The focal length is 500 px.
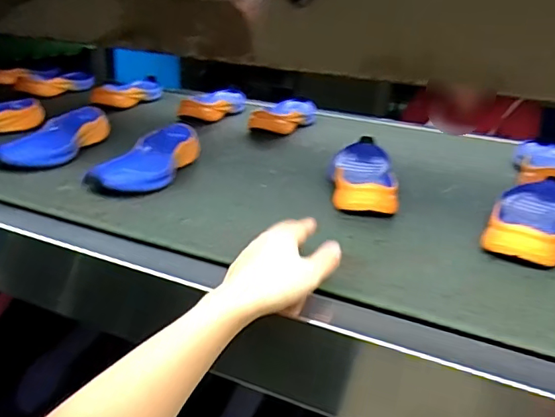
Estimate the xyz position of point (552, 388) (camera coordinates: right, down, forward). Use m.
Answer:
(0.198, 0.130, 0.364)

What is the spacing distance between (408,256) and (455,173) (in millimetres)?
296

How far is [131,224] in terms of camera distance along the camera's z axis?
21.75 inches

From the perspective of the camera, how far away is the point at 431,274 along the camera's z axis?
20.05 inches

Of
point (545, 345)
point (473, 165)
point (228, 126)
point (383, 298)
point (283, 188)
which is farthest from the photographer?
point (228, 126)

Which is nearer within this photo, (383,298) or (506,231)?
(383,298)

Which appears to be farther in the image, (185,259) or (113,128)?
(113,128)

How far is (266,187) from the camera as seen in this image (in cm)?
70.1

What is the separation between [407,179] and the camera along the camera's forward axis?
761 millimetres

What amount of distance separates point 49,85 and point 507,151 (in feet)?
3.075

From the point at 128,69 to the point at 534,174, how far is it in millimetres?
998

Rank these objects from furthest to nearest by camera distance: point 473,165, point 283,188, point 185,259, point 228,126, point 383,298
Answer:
point 228,126 > point 473,165 > point 283,188 > point 185,259 > point 383,298

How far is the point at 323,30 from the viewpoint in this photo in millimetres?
233

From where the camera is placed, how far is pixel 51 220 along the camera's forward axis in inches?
21.84

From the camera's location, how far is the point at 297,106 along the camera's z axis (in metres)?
1.072

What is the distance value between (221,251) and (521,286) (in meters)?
0.303

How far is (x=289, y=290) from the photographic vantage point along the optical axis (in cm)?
39.7

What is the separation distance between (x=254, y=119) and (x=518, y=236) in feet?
1.712

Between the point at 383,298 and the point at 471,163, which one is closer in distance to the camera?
the point at 383,298

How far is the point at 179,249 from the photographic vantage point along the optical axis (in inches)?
20.71

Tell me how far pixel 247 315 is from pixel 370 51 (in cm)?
22.2

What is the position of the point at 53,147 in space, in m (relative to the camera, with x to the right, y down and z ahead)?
(-0.325, -0.089, 0.719)

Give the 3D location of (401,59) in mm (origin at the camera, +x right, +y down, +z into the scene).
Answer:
(55, -66, 225)
